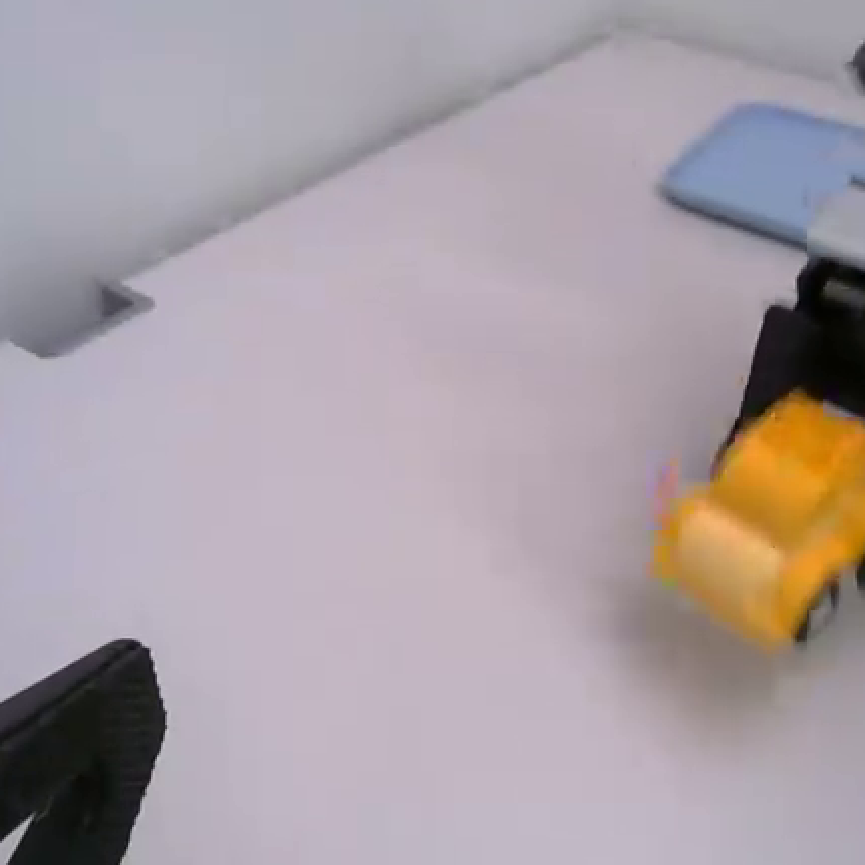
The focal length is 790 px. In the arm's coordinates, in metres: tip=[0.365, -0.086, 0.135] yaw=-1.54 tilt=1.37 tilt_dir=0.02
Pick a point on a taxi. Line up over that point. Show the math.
Taxi: pixel (779, 506)
Spot straight below the gripper: below the picture
Gap right in the picture ≈ 0.086 m
Gap up in the picture ≈ 0.125 m
Picture right, in the arm's axes = (cos(yaw), sin(yaw)) = (cos(-1.54), sin(-1.54)) = (0.031, -1.000)
Picture up, in the arm's axes = (-sin(yaw), cos(yaw)) = (1.000, 0.031)
Move = gap right × picture right + gap up × picture up = 0.086 × (0.031, -1.000) + 0.125 × (1.000, 0.031) = (0.128, -0.082) m
New position = tip + move = (0.365, -0.086) + (0.128, -0.082) = (0.493, -0.168) m
Length of the move = √(0.128² + (-0.082)²) = 0.152 m
Already lined up (within 0.02 m)? 0.152 ≥ 0.02, so no
